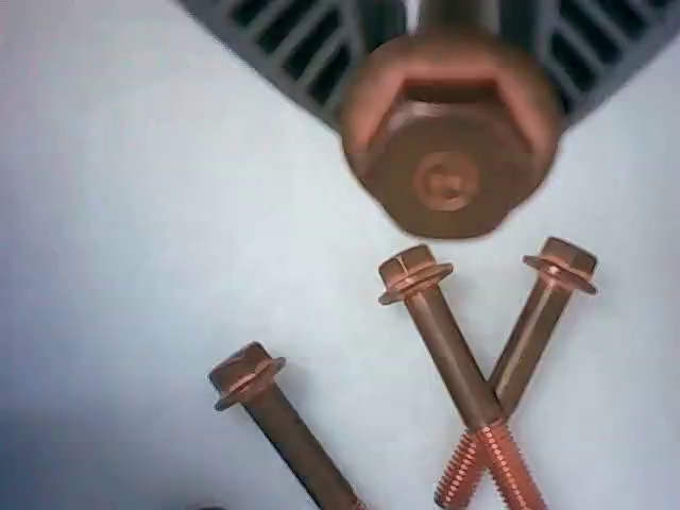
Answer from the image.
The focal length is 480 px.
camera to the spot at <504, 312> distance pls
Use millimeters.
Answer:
267 mm
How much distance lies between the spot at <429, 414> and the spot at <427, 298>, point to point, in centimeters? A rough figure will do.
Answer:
8 cm
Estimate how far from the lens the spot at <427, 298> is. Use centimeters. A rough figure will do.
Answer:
23 cm
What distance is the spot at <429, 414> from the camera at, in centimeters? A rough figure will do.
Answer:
27 cm
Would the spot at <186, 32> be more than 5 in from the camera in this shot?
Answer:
yes
